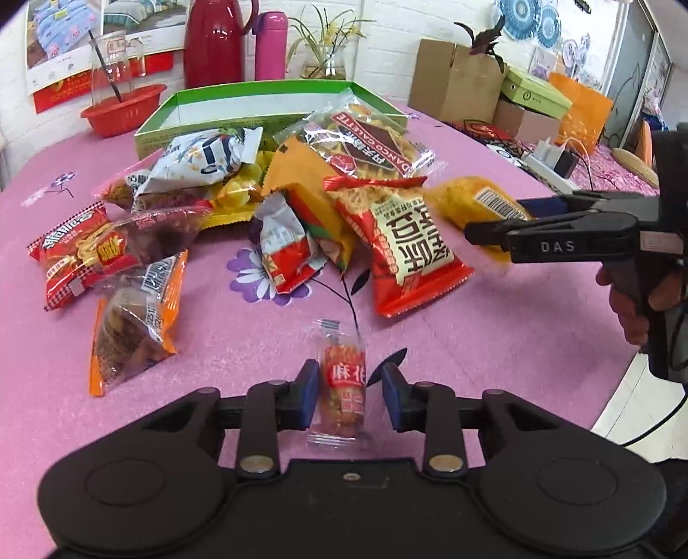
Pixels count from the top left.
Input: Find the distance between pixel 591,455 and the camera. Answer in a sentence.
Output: I'd say 50 mm.
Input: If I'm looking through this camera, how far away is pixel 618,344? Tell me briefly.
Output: 202 mm.
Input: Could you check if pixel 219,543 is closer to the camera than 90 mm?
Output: Yes.
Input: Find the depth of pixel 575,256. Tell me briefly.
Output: Estimated at 159 mm.
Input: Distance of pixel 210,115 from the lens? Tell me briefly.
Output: Depth: 393 mm.
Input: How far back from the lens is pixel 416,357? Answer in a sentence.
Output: The camera is 180 mm from pixel 416,357.
